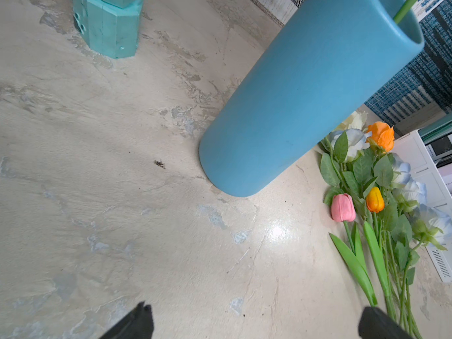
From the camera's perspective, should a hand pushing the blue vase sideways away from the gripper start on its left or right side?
left

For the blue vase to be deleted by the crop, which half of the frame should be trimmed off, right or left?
right

